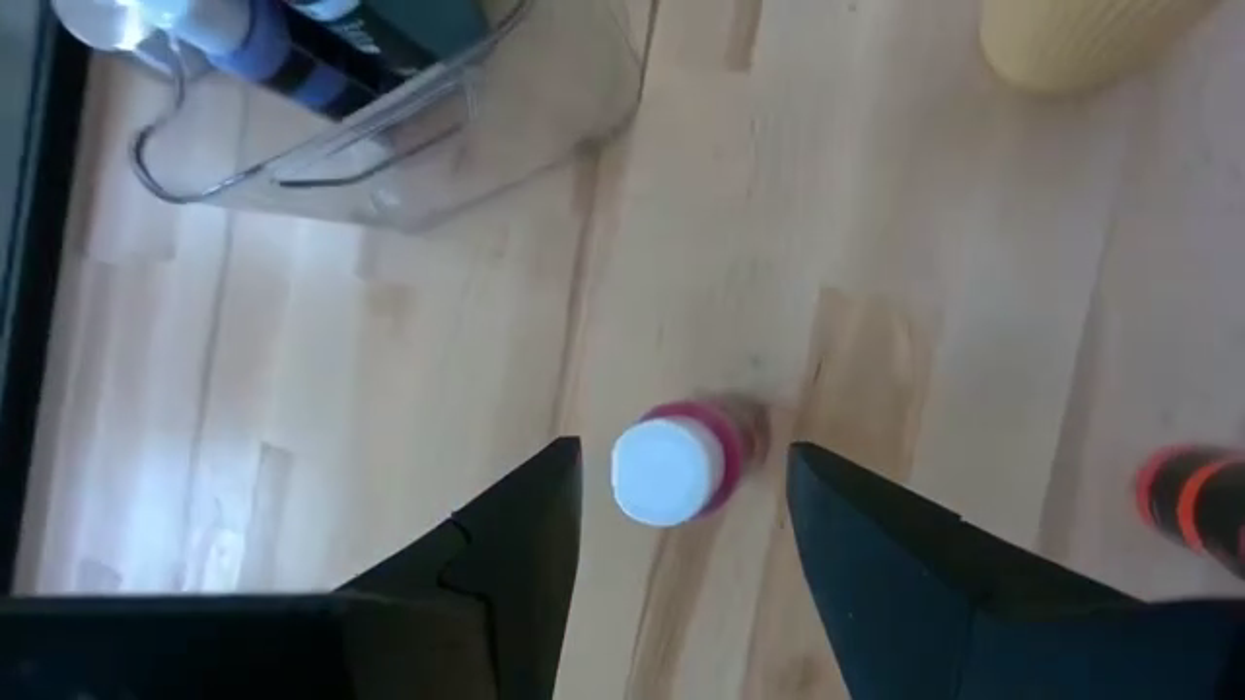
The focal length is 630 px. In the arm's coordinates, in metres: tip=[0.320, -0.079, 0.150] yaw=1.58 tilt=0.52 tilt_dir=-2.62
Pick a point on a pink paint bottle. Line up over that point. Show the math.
Pink paint bottle: at (677, 467)
Where the gripper would land: (724, 451)
Gap right in the picture ≈ -0.011 m
Gap up in the picture ≈ -0.004 m
Picture right, in the arm's axes = (cos(yaw), sin(yaw)) = (cos(1.58), sin(1.58)) = (-0.009, 1.000)
Picture up, in the arm's axes = (-sin(yaw), cos(yaw)) = (-1.000, -0.009)
Move = gap right × picture right + gap up × picture up = -0.011 × (-0.009, 1.000) + (-0.004) × (-1.000, -0.009) = (0.004, -0.011) m
Goal = tip + move = (0.320, -0.079) + (0.004, -0.011) = (0.324, -0.090) m
Distance to move = √(0.004² + (-0.011)²) = 0.012 m
Already lined up (within 0.02 m)? 0.012 < 0.02, so yes
